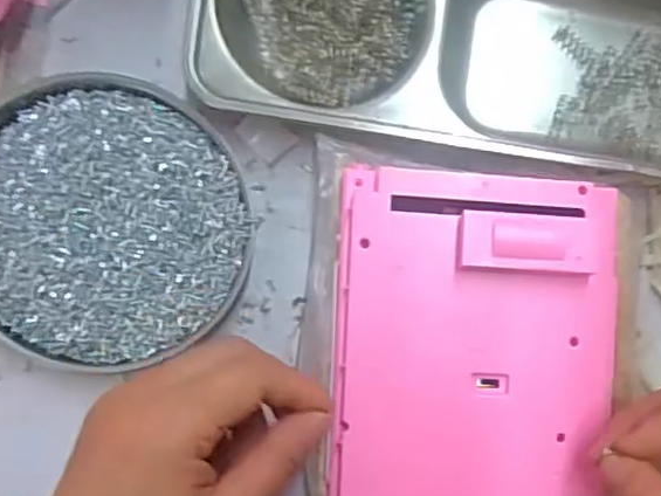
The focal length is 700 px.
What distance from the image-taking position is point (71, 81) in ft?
1.225

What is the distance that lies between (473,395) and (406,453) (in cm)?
4.0

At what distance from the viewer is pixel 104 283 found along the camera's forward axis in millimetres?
351

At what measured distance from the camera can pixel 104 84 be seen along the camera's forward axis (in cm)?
37.5

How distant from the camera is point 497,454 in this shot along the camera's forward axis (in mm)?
302

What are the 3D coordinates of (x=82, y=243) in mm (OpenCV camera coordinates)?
(-108, 1, 353)

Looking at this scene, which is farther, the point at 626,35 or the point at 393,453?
the point at 626,35

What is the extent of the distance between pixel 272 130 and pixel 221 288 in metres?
0.086

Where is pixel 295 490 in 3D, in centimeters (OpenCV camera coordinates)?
(-1.6, 12.7, 36.0)

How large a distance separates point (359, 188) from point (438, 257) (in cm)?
4.7

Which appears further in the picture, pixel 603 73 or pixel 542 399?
pixel 603 73

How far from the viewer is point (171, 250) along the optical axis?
0.358 m

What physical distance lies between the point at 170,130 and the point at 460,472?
21.3 centimetres

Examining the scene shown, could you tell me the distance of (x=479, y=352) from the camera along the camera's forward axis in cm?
30.4

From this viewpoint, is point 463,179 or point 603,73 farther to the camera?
point 603,73

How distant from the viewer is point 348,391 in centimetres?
30.8

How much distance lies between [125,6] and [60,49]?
1.51 inches

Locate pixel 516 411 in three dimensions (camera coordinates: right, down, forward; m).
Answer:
(0.085, 0.074, 0.301)

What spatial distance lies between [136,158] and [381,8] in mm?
138

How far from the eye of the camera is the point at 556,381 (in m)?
0.299

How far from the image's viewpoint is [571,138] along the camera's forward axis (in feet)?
1.225
